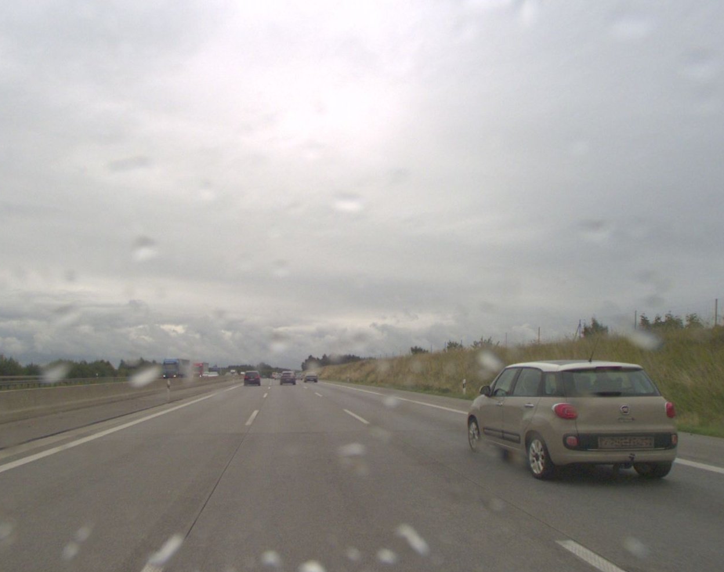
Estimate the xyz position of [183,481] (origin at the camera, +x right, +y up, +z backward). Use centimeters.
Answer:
(-250, -267, -727)

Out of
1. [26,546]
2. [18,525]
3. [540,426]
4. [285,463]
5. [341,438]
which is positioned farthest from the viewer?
[341,438]

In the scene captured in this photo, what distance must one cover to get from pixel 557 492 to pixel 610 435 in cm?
110

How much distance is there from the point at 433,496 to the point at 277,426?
9129mm

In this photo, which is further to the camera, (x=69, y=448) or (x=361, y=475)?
(x=69, y=448)

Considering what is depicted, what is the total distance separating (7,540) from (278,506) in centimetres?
277

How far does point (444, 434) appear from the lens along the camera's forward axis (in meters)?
13.1

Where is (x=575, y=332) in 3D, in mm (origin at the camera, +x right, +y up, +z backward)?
(12323, -2963, -35627)

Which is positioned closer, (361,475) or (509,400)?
(361,475)

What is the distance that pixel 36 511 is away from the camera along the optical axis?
5.59 m

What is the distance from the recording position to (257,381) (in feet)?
195

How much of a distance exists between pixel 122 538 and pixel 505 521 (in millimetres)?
3707

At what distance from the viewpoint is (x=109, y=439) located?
12.0 m

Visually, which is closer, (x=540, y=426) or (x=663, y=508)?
(x=663, y=508)

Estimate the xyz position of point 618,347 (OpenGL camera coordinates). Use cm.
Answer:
(1240, -321, -2992)

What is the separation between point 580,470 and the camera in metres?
6.89

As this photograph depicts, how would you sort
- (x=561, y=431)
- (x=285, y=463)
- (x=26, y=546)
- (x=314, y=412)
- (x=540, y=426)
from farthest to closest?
(x=314, y=412) > (x=285, y=463) > (x=540, y=426) > (x=561, y=431) > (x=26, y=546)

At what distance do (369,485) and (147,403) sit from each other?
2107 cm

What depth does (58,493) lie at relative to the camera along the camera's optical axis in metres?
6.42

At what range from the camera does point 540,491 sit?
23.2 feet

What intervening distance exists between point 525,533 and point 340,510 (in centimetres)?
189

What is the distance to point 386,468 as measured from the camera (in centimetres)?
855

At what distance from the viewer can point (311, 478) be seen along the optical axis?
7684 mm
